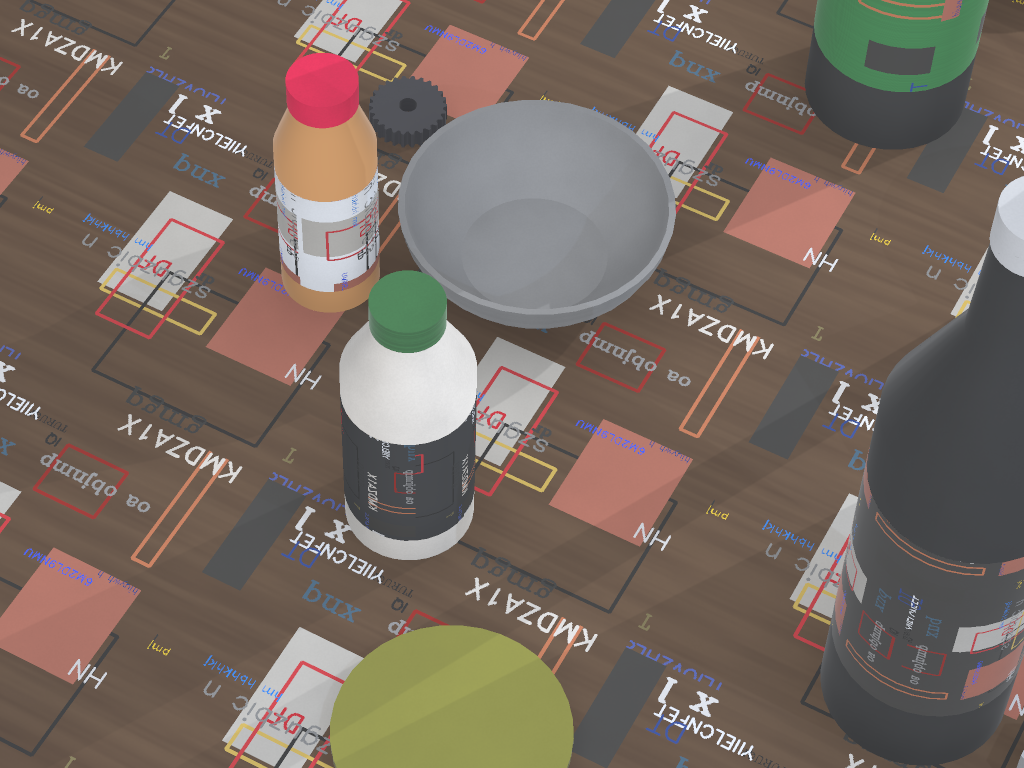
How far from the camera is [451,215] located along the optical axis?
126.9 centimetres

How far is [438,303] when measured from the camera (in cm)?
107.4

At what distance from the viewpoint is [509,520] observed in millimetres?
1186

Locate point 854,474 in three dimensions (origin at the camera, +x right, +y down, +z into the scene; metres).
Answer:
(0.146, 0.039, 1.203)

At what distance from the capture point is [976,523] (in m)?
0.98

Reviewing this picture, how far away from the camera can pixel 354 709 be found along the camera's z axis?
1.13 meters

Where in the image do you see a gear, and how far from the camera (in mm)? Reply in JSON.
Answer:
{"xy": [401, 101], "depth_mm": 1311}

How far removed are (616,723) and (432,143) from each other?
284 millimetres

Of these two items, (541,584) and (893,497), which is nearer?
(893,497)

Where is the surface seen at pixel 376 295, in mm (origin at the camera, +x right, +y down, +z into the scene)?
(-52, -34, 1076)

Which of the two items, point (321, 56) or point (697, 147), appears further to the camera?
point (697, 147)

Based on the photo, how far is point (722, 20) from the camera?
135.7cm

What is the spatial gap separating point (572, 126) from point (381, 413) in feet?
0.77

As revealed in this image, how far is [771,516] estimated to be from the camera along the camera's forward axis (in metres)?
1.19

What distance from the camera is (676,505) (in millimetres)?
1192

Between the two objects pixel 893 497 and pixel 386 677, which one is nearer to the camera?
pixel 893 497

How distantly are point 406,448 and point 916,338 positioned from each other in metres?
0.27

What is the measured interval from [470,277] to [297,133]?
12.7cm
